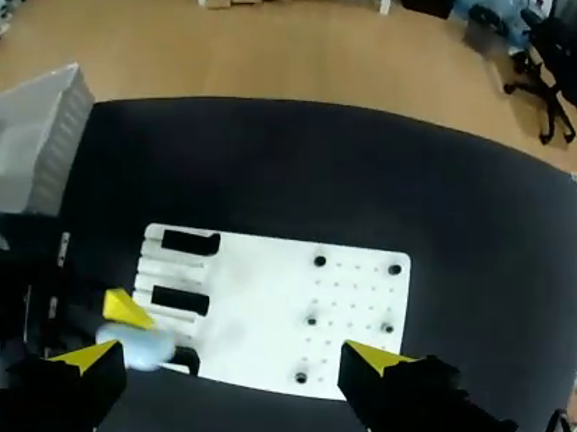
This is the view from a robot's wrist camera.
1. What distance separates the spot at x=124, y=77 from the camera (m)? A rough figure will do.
Approx. 1.35 m
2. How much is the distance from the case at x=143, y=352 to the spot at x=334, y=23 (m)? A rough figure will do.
Approx. 1.75 m
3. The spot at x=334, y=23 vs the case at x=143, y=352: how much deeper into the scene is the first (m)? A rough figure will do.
Approx. 1.25 m
